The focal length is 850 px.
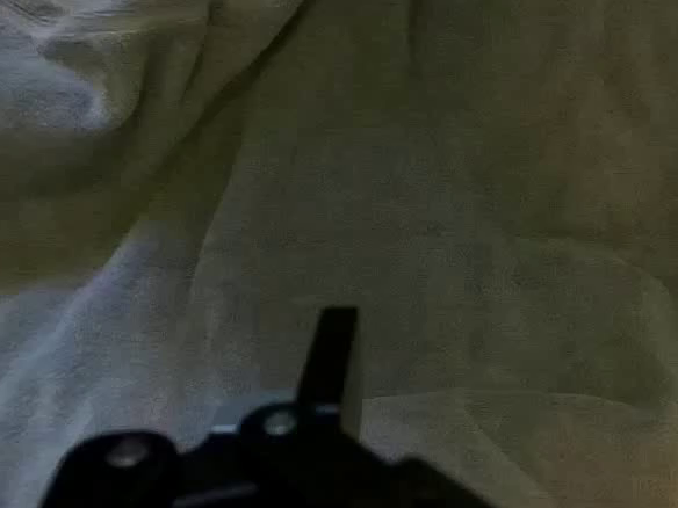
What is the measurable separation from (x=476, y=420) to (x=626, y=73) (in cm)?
35.6

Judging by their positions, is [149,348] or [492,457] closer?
[492,457]

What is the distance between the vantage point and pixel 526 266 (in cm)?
74.8

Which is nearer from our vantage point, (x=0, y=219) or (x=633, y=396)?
(x=633, y=396)

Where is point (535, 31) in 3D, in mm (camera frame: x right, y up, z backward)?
(182, 206, -768)

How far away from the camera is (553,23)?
76.2cm

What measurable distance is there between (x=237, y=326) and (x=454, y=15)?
1.124 feet

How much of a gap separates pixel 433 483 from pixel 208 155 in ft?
2.376

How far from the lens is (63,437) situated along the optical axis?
0.700 metres

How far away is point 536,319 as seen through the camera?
719 millimetres

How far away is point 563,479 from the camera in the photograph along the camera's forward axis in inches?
24.55

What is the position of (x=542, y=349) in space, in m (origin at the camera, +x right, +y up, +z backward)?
(0.172, -0.081, -0.705)

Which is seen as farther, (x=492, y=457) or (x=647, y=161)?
(x=647, y=161)

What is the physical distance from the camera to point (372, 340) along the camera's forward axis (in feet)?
2.369

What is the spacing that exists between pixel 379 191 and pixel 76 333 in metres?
0.285

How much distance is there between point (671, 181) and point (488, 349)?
244 millimetres

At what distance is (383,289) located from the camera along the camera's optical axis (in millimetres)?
738

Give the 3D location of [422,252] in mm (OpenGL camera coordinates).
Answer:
(74, 2, -749)

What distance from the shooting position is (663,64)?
29.64 inches

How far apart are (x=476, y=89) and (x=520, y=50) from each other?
5.5 cm

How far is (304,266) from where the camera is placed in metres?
0.755
